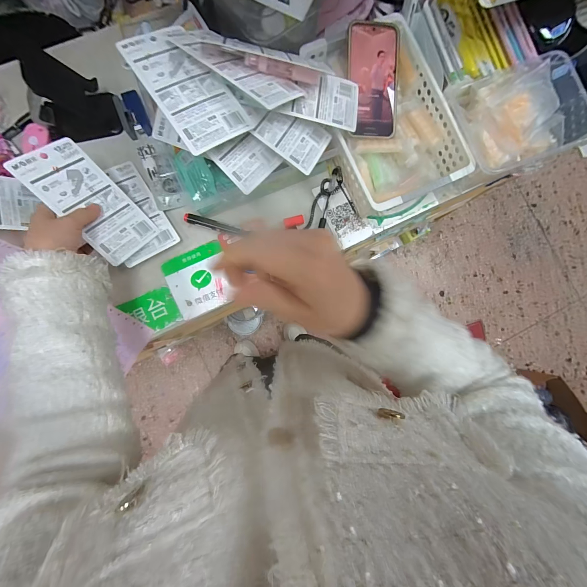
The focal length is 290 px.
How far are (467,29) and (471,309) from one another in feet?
4.17

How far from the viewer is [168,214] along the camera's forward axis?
17.61 inches

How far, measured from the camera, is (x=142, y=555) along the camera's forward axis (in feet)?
0.50

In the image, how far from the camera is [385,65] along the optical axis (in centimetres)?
41.6

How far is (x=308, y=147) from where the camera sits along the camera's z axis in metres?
0.38

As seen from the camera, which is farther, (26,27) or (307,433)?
(26,27)

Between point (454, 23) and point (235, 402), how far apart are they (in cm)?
58.7

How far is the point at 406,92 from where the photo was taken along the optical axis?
43.6 centimetres

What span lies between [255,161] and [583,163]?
1.94 meters

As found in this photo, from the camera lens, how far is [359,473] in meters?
0.18

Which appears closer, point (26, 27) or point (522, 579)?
point (522, 579)

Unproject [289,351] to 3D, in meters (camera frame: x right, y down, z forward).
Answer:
(-0.006, 0.082, 0.405)

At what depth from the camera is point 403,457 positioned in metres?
0.18

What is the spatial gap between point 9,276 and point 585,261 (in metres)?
2.07

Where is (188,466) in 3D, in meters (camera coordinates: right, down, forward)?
(-0.071, 0.117, 0.193)

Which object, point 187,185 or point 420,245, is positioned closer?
point 187,185

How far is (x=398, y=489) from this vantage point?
0.17 metres

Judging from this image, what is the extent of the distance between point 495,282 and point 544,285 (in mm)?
252

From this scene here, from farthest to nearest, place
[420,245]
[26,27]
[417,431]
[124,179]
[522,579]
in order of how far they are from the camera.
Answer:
[420,245]
[26,27]
[124,179]
[417,431]
[522,579]

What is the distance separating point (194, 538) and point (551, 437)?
269mm

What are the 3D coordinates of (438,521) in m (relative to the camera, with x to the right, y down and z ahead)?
(0.077, 0.121, 0.152)

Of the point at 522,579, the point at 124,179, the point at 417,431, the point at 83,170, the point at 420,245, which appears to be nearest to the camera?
the point at 522,579

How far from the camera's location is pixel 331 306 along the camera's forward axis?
0.19m
